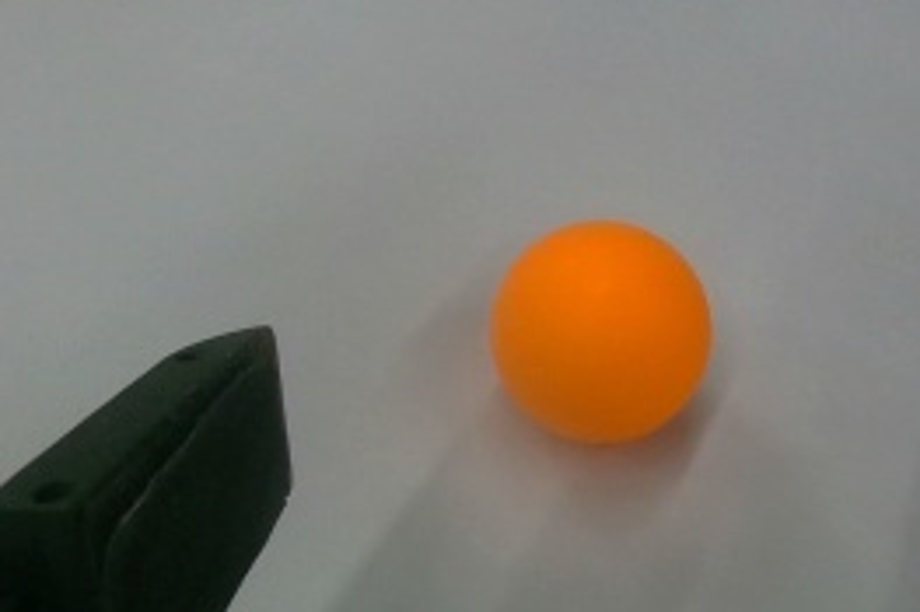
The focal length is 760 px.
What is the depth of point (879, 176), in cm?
21.4
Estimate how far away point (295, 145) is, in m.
0.20
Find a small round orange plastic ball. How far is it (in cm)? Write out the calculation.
Location: (599, 326)
Edge pixels: (523, 408), (677, 254)
Span in pixels = √((677 - 523)² + (408 - 254)²) = 218 px
Real span ≈ 3.7 cm
Depth = focal length × real span / span in pixels = 760 × 3.7 / 218 = 12.9 cm
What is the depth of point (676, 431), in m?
0.15
